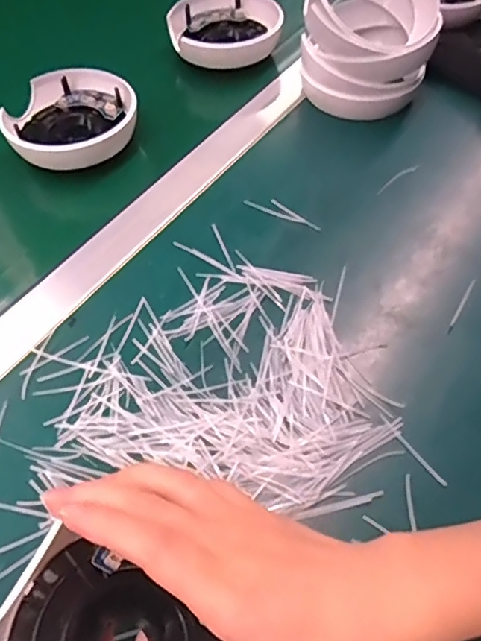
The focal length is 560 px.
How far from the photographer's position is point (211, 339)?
38.9cm

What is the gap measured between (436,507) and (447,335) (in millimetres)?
124

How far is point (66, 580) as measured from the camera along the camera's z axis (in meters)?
0.241

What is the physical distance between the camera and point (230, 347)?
385mm

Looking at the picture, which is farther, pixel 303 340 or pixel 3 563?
pixel 303 340

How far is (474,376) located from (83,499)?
266 mm

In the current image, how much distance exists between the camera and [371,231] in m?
0.449

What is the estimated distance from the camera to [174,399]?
362mm

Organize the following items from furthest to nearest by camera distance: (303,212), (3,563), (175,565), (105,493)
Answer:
1. (303,212)
2. (3,563)
3. (105,493)
4. (175,565)

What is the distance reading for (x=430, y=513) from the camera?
318mm

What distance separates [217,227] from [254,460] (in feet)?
0.647

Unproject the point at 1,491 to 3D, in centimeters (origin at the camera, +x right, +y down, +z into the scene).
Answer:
(-14.1, 10.1, 32.9)

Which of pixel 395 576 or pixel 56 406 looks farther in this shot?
pixel 56 406

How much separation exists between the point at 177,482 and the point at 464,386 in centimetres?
21.4

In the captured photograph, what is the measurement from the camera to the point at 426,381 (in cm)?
37.0

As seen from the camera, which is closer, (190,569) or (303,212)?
(190,569)

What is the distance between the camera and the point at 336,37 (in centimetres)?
47.4

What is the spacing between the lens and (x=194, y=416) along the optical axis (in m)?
0.354

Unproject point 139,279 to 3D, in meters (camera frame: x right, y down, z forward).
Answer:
(-0.077, -0.031, 0.422)

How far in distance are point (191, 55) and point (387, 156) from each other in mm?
226

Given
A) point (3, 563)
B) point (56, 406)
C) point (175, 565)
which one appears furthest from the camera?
point (56, 406)

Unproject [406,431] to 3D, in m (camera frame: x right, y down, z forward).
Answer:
(0.103, 0.069, 0.348)

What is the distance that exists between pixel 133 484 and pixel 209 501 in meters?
0.034
